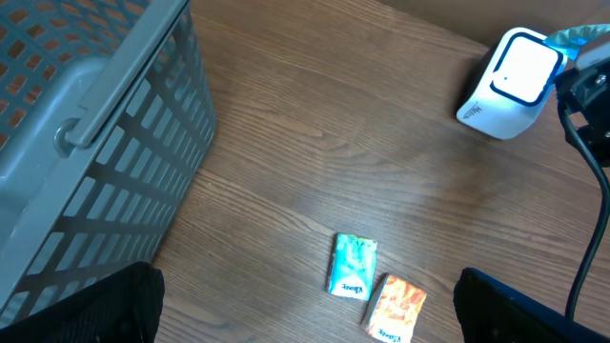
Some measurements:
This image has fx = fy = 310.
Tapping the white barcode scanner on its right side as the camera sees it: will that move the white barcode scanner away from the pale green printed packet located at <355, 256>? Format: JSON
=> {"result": "no"}
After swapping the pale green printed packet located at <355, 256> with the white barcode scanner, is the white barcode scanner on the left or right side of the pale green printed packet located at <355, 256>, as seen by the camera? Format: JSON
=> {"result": "left"}
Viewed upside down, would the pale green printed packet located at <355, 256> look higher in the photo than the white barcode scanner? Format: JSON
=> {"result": "yes"}
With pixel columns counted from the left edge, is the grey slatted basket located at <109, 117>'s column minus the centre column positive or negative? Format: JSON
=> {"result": "negative"}
